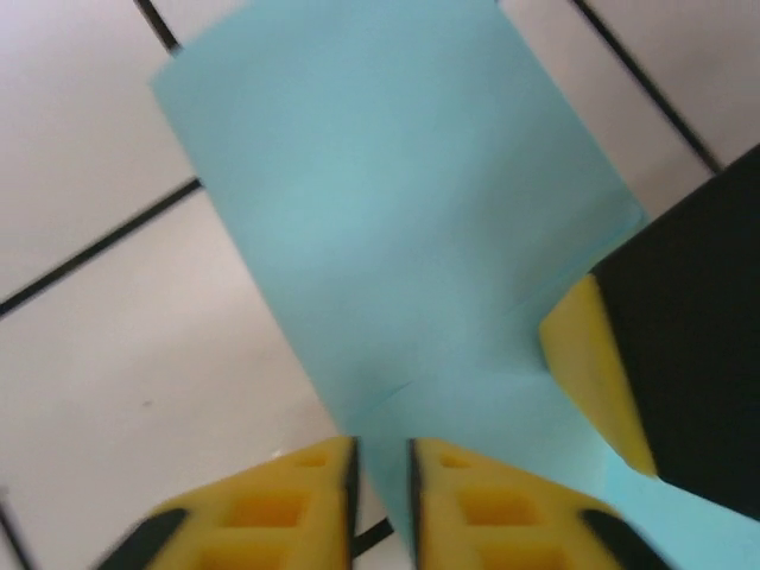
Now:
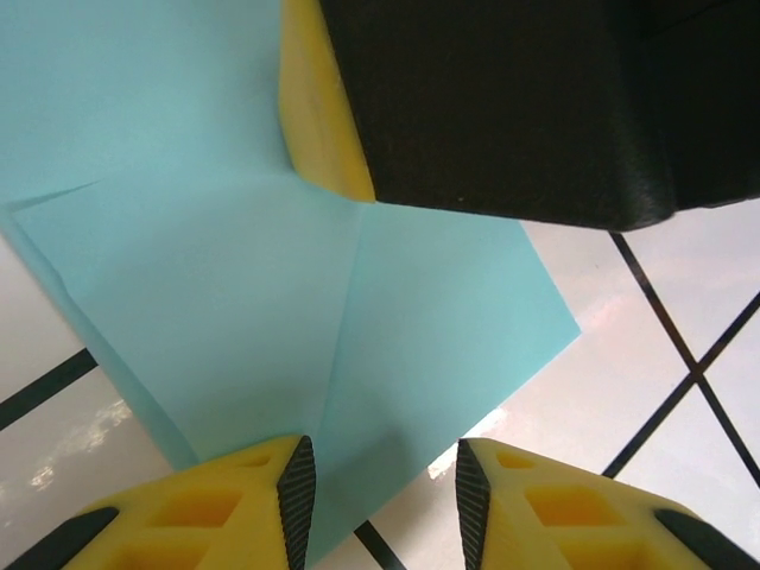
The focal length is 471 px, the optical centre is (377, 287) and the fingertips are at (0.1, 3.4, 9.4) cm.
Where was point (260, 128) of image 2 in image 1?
[518, 336]
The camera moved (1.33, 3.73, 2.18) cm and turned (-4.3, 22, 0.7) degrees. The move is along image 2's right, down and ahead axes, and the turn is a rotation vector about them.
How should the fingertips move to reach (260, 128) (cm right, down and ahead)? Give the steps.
In image 1: (518, 336)
Lens distortion: small
Without the rotation = (518, 336) rotated by (4.3, -22, -0.7) degrees = (333, 298)
Parallax in y = 298 - 128 = 170 px
Pixels from centre = 298 - 287 = 11 px
Depth = (focal length × move down - pixels from centre × move ahead) / parallax = (471 × 3.73 - 11 × 2.18) / 170 = (1756.83 - 23.98) / 170 = 1732.85 / 170 = 10.2 cm
Right of the camera = (x - centre x) × depth / focal length = (260 - 377) × 10.2 / 471 = -2.5 cm
Down from the camera = (y - centre y) × depth / focal length = (128 - 287) × 10.2 / 471 = -3.4 cm
Offset = (right, down, depth) - fingertips = (-2.5, -3.4, 10.2) - (0.1, 3.4, 9.4) = (-2.6, -6.8, 0.8) cm
Would closing now pinch that exact spot? no
